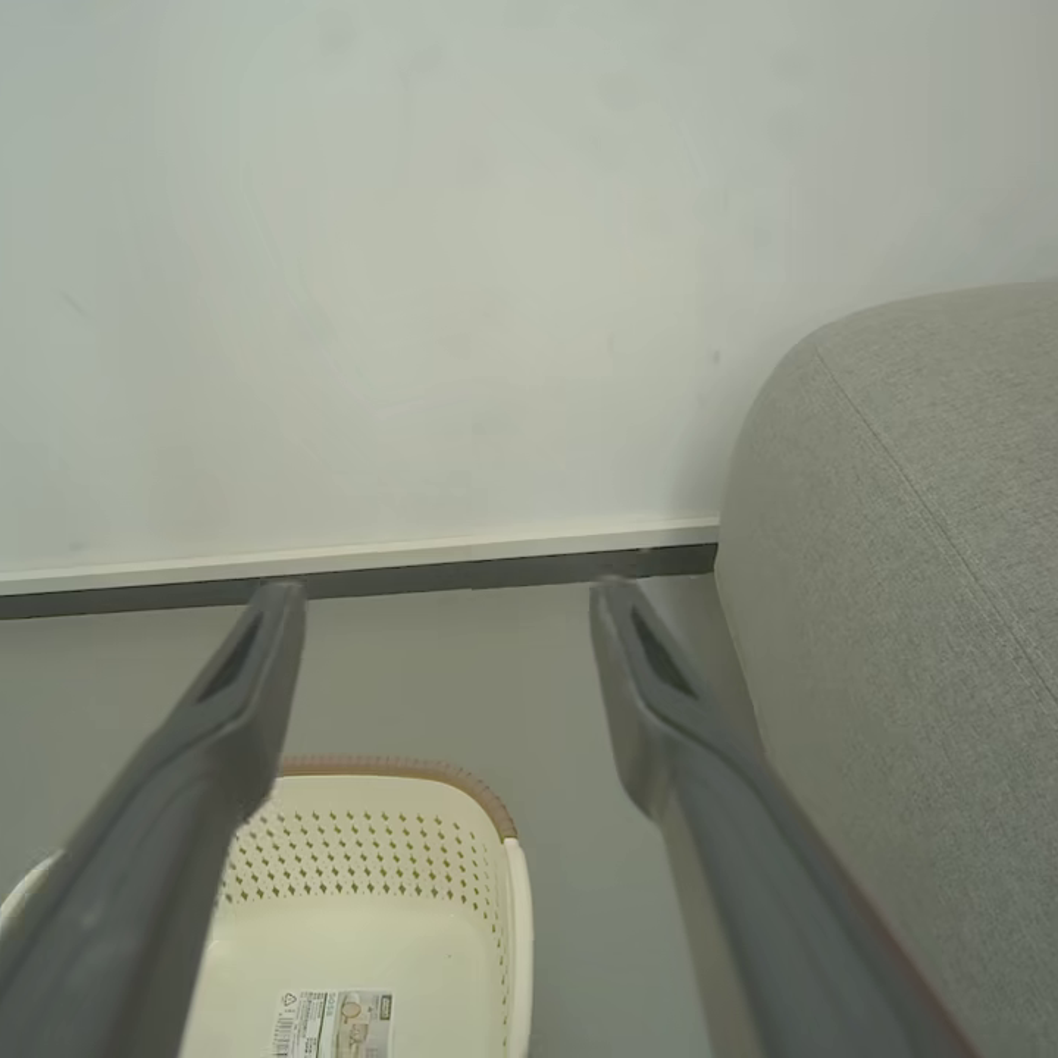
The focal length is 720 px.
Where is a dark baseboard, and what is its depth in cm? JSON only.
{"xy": [684, 560], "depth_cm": 75.5}
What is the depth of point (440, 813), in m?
0.486
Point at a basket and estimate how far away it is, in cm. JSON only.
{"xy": [371, 923], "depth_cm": 54.1}
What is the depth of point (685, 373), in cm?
63.5
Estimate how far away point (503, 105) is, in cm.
51.6
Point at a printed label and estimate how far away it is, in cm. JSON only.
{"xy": [331, 1023], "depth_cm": 49.9}
